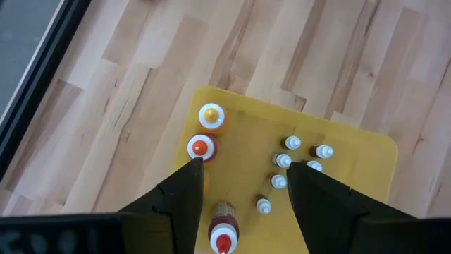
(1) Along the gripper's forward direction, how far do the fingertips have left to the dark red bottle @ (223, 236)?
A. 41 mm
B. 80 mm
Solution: B
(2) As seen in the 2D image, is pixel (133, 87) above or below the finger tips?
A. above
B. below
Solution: A
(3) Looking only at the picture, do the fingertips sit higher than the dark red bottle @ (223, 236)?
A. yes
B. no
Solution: A
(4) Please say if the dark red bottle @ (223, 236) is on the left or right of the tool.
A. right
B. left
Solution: B
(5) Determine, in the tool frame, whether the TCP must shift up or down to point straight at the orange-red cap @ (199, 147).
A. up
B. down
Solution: B
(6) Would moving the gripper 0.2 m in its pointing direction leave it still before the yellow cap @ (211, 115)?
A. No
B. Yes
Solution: A
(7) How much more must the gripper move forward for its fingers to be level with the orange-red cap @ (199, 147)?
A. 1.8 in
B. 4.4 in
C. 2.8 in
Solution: B
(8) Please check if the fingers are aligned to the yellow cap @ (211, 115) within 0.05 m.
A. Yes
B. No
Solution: A
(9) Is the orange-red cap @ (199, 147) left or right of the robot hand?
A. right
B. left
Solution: B
